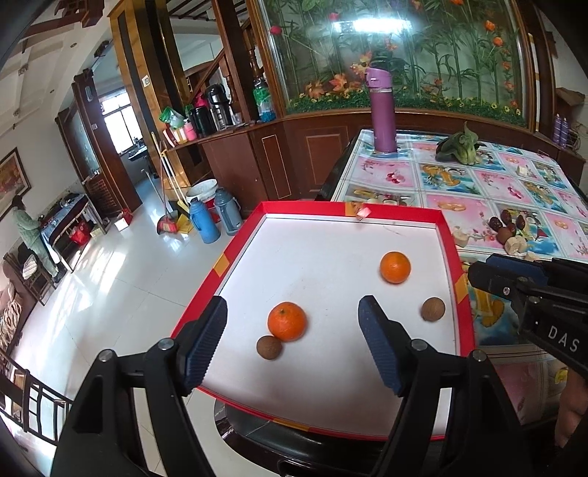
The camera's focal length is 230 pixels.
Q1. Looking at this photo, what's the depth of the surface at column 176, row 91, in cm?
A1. Roughly 150.8cm

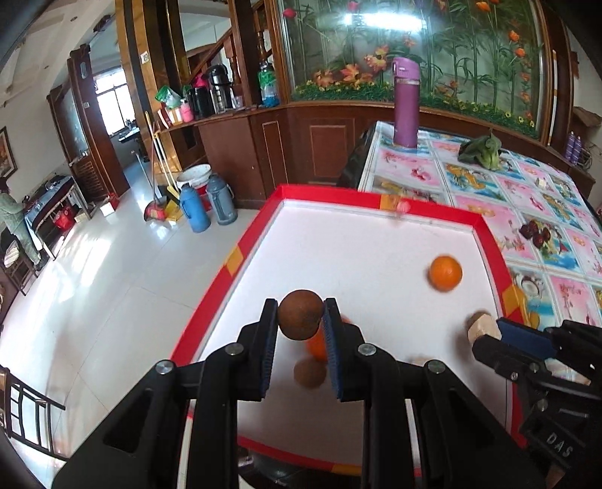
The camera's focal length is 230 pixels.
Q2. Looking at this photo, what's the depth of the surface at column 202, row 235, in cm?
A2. Roughly 157.0cm

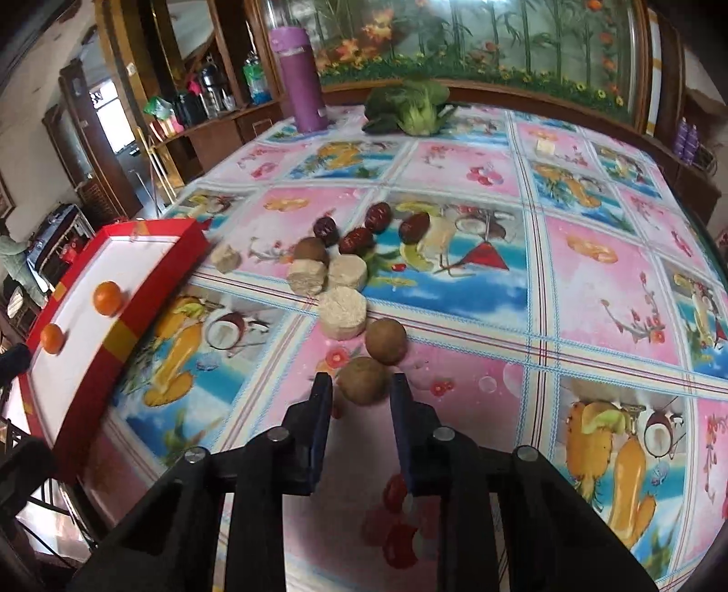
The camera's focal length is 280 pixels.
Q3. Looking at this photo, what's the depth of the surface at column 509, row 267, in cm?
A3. Roughly 17.2cm

